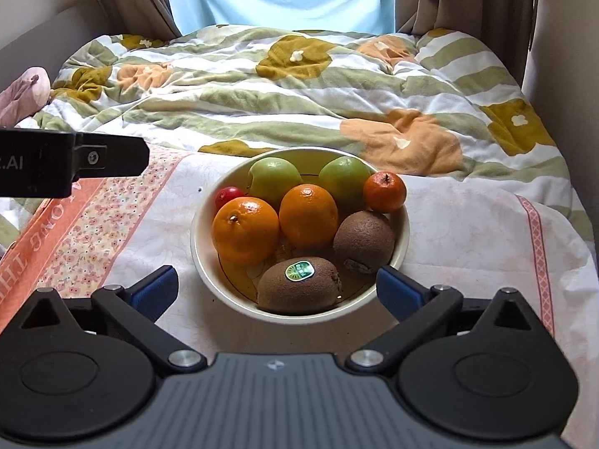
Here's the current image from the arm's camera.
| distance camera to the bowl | 251 mm. |
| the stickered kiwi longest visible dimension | 67 mm. |
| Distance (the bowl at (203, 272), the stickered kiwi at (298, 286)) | 82 mm. |
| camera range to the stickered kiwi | 223 mm. |
